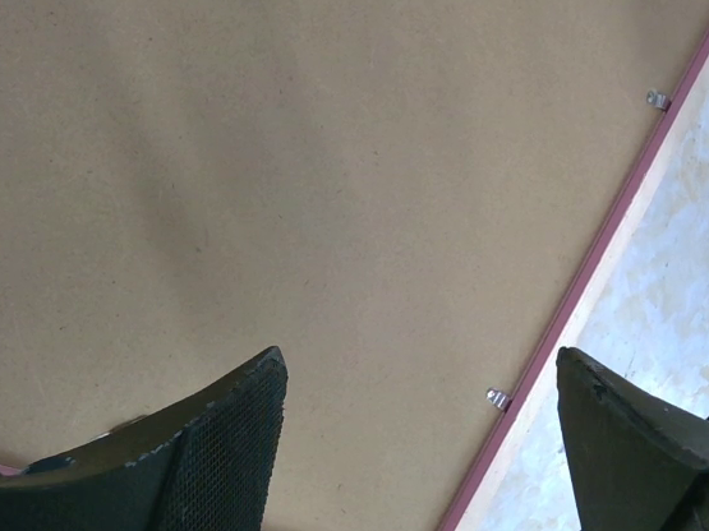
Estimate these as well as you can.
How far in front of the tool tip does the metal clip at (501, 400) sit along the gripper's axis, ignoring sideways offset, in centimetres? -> 7.4 centimetres
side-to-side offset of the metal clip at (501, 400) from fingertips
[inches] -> right 1.8 inches
